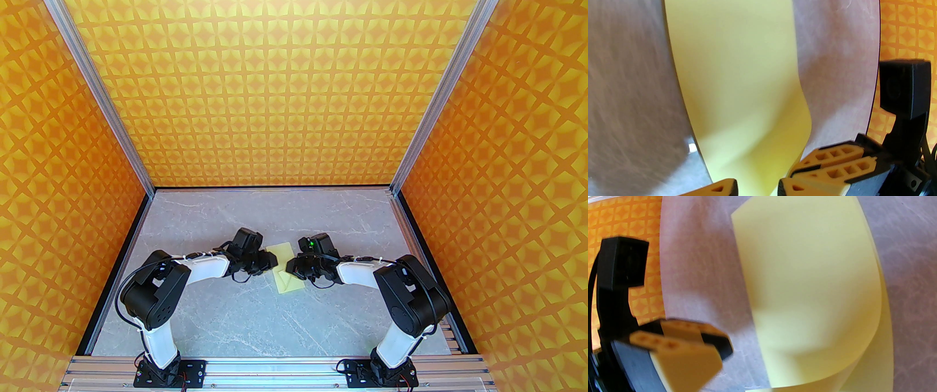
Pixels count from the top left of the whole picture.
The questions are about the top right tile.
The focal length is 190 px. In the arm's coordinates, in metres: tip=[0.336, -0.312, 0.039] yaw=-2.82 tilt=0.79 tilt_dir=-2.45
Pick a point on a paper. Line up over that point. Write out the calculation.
Paper: pixel (732, 61)
Spot straight below the gripper: (711, 156)
Error right in the image ~ 0.016 m
Error up in the image ~ 0.055 m
Image right, in the arm's axes = (cos(yaw), sin(yaw)) = (cos(-2.82), sin(-2.82)) = (-0.949, -0.316)
Image up, in the arm's axes = (-sin(yaw), cos(yaw)) = (0.316, -0.949)
Move = error right * image right + error up * image up = 0.016 * (-0.949, -0.316) + 0.055 * (0.316, -0.949) = (0.002, -0.057) m
New position = tip + move = (0.336, -0.312) + (0.002, -0.057) = (0.338, -0.369) m
Distance to move = sqrt(0.002**2 + (-0.057)**2) = 0.057 m
Lined up before moving (within 0.02 m)? 0.057 >= 0.02, so no
